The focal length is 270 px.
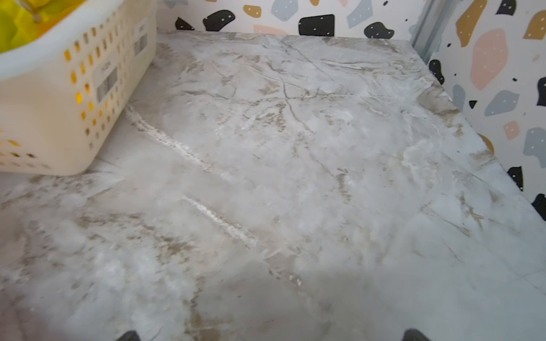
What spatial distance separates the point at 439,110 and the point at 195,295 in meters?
0.312

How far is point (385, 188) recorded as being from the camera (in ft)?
0.747

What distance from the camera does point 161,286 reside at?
16.1 centimetres

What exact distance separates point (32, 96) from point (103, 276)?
4.09 inches

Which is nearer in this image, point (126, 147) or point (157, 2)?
point (126, 147)

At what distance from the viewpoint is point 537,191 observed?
0.277 metres

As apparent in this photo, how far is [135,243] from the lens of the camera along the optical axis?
0.179 m

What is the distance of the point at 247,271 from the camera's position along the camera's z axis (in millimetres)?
172

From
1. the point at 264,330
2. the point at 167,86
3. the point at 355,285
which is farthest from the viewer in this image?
the point at 167,86

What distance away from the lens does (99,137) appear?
217 millimetres

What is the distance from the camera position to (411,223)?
207 mm

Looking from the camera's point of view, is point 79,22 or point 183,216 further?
point 183,216

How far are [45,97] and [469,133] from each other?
14.27 inches

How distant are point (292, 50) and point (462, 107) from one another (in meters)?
0.245

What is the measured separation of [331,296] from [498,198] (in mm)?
181

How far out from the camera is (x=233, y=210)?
202 millimetres

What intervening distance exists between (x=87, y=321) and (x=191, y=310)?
0.058m

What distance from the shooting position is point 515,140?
0.301 metres

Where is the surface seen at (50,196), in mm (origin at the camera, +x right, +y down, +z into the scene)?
(-167, 19, 197)

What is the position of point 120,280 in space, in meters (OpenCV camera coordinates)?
(-0.096, 0.065, 0.162)

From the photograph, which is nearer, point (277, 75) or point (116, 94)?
point (116, 94)

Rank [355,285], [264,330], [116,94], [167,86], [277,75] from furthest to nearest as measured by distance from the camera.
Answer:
[277,75] → [167,86] → [116,94] → [355,285] → [264,330]

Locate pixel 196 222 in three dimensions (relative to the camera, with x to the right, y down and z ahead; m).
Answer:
(-0.056, 0.036, 0.192)
